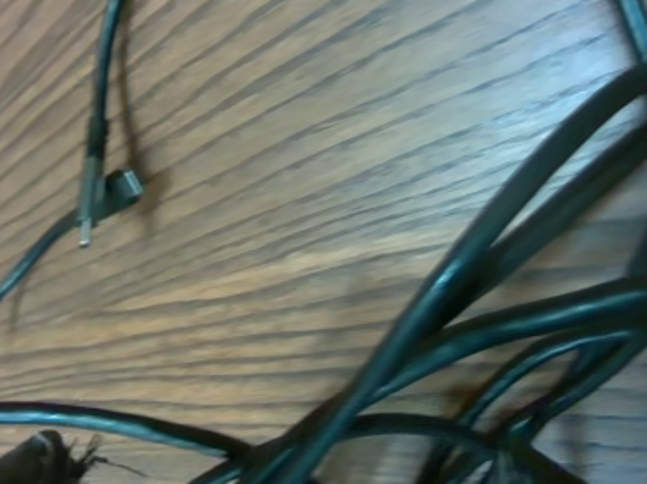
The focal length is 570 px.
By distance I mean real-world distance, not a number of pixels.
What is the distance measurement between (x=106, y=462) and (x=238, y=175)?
0.13 metres

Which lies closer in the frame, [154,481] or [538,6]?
[538,6]

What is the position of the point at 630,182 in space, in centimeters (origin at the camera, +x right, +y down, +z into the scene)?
(6.5, -1.3, 12.6)

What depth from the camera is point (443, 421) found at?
14.3 centimetres

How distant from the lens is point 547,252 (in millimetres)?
136

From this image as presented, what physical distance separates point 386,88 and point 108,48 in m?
0.10

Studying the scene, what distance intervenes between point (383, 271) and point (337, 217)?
0.02 m

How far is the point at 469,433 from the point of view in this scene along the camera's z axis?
5.58 inches

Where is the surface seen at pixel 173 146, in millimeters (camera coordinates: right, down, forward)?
(-49, -31, 185)

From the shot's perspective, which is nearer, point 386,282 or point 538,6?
point 538,6

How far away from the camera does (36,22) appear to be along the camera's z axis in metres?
0.21

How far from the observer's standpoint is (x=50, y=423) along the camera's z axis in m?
0.24

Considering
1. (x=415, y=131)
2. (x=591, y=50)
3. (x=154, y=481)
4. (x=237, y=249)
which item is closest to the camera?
(x=591, y=50)

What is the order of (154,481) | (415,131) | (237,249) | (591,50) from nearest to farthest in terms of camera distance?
(591,50), (415,131), (237,249), (154,481)

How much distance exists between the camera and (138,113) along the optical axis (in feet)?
0.62

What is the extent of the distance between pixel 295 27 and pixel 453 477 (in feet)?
0.42

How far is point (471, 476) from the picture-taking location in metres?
0.15

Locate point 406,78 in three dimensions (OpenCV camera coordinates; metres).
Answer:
(0.021, -0.041, 0.146)

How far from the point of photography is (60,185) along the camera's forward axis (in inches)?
8.41

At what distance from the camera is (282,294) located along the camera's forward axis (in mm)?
172

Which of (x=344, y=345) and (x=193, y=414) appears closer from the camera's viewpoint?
(x=344, y=345)

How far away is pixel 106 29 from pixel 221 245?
8.3 centimetres
